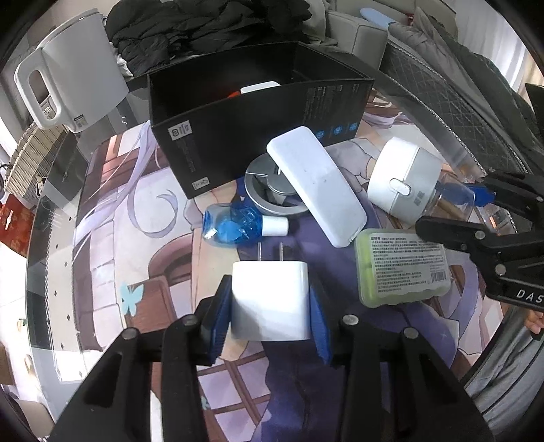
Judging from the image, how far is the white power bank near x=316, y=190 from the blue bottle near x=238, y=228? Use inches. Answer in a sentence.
The blue bottle near x=238, y=228 lies at a distance from the white power bank near x=316, y=190 of about 2 inches.
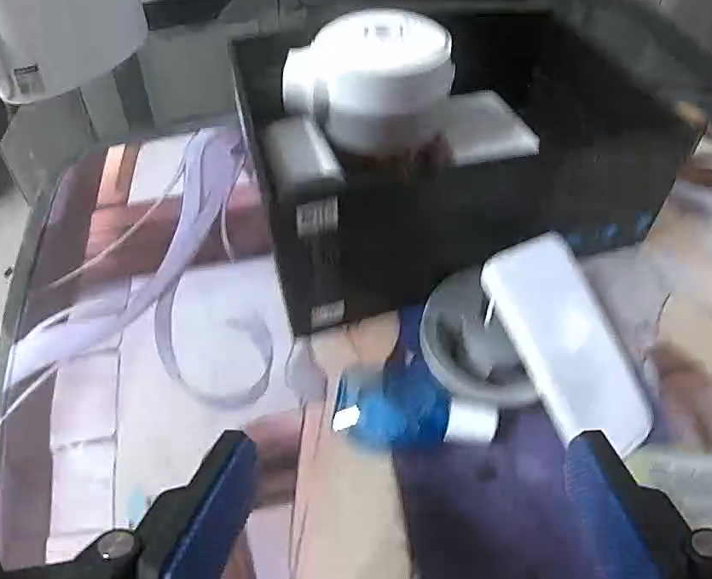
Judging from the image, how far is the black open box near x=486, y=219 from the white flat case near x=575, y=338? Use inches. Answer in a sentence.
The white flat case near x=575, y=338 lies at a distance from the black open box near x=486, y=219 of about 2 inches.
